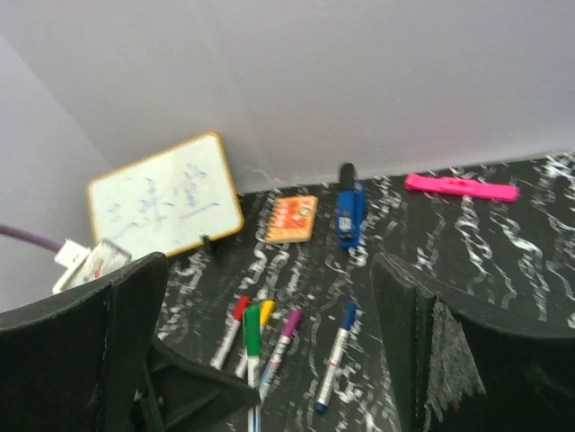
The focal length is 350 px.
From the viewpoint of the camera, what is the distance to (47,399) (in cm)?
7.2

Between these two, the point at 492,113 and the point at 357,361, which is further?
the point at 492,113

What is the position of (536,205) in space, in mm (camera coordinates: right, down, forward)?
(347, -19, 488)

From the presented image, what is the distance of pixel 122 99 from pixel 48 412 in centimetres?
74.0

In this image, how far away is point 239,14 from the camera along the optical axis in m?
0.530

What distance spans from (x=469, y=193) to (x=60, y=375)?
570 mm

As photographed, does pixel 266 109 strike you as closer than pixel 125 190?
Yes

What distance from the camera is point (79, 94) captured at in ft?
2.337

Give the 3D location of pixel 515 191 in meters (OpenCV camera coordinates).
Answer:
(0.331, -0.041, 0.510)

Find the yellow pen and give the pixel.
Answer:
(263, 315)

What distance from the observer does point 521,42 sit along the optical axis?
0.462 metres

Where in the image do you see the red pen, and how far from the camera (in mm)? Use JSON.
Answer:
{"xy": [230, 331], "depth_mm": 507}

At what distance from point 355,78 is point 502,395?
555mm

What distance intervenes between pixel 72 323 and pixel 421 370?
91 millimetres

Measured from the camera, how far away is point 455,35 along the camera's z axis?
475 millimetres

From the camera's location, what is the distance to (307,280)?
536mm

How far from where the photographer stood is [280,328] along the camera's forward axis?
49.3 centimetres

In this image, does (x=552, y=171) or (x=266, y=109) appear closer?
(x=552, y=171)

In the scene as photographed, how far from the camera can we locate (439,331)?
0.087m
